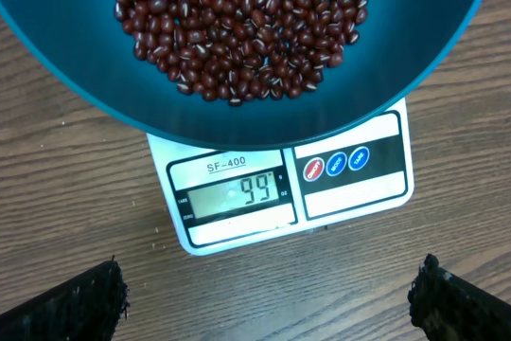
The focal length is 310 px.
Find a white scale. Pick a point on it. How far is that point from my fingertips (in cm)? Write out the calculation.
Where the fingertips would meet: pixel (272, 280), depth ≈ 9.5 cm
White scale: pixel (248, 197), depth ≈ 18.7 cm
Ahead = object depth - fingertip depth = 18.7 - 9.5 = 9.2 cm
Right of the fingertips ≈ -1.6 cm
Down from the fingertips ≈ -1.8 cm
Total distance = √(ahead² + right² + down²) = √(9.2² + (-1.6)² + (-1.8)²) = 9.5 cm
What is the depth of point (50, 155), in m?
0.191
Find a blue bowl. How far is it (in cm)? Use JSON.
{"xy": [69, 31], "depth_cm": 11.1}
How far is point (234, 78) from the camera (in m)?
0.147
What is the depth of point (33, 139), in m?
0.189
